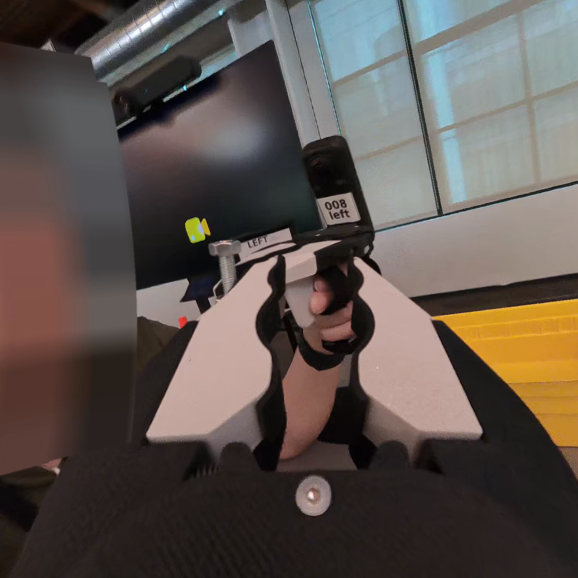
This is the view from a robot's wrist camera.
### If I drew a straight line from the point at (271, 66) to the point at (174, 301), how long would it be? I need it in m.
2.828

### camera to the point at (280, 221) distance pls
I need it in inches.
63.9

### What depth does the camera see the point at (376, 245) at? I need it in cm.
282.7

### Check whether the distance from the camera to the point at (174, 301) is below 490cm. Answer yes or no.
yes

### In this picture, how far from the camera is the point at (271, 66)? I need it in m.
1.390

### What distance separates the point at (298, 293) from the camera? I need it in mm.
224

